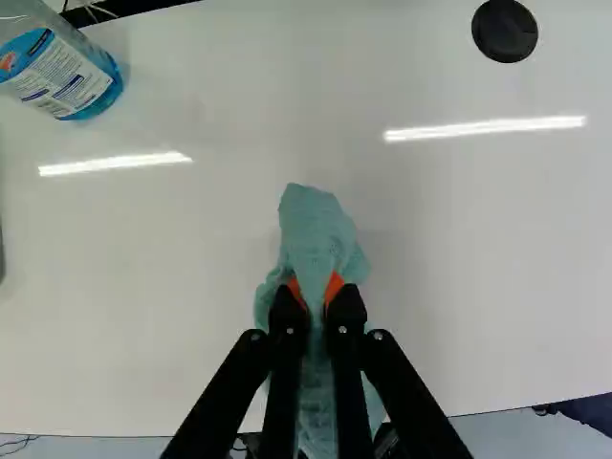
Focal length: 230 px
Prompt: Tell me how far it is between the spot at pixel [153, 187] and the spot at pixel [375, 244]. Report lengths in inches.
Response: 12.2 inches

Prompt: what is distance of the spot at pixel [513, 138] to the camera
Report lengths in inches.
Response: 11.5 inches

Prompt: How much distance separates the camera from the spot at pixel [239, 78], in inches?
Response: 11.9 inches

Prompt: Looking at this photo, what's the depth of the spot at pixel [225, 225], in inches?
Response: 12.1 inches

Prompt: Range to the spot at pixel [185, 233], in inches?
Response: 12.2 inches

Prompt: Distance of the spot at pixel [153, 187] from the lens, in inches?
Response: 12.2 inches

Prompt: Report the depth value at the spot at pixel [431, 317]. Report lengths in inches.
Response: 11.9 inches

